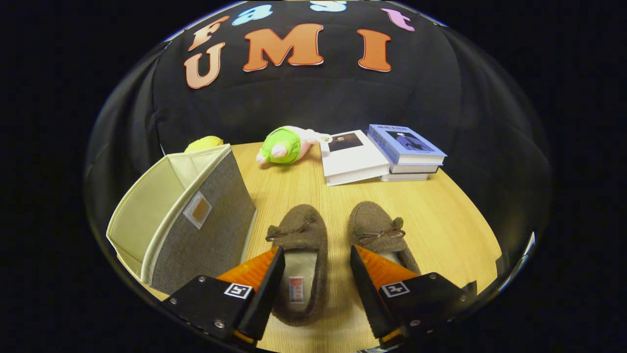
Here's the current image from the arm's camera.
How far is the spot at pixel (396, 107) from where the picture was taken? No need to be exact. 62 cm
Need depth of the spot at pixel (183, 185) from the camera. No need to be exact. 26 cm
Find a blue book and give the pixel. (407, 146)
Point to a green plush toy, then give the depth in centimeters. (281, 145), 39 cm
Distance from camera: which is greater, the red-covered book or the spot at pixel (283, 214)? not in the image
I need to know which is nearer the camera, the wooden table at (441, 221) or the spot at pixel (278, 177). the wooden table at (441, 221)
